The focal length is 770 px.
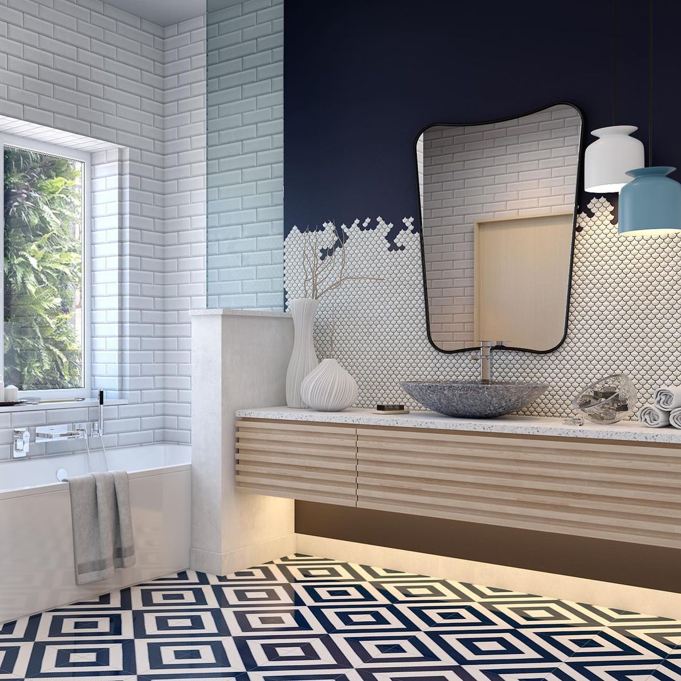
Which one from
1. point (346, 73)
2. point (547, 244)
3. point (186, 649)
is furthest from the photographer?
point (346, 73)

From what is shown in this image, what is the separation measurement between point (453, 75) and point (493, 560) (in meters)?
2.44

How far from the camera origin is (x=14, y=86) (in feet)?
14.4

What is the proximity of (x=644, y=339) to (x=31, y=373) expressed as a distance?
11.5 ft

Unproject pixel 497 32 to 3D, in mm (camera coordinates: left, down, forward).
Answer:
(-778, -1523, 3832)

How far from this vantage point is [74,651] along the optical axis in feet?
9.77

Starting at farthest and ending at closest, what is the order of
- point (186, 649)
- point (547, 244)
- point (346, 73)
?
point (346, 73) → point (547, 244) → point (186, 649)

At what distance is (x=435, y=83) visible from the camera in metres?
4.03

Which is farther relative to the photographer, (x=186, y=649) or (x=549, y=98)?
(x=549, y=98)

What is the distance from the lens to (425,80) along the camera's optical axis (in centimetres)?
407

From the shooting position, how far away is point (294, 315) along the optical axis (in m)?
4.28

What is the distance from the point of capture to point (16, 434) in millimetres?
4348

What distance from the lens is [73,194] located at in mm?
5078

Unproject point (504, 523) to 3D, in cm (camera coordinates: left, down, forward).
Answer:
(-69, 77, 327)

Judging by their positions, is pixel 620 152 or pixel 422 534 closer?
pixel 620 152

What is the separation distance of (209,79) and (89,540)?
2.84 m

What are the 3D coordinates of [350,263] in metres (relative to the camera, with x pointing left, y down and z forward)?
(-0.06, -0.43, 4.32)

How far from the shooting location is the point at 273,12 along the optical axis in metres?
4.64

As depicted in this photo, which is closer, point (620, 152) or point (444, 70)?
point (620, 152)

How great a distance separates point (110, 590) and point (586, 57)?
333 cm

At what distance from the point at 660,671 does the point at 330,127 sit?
3158 millimetres

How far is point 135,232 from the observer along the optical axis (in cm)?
513

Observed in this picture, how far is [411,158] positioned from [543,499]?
1914mm
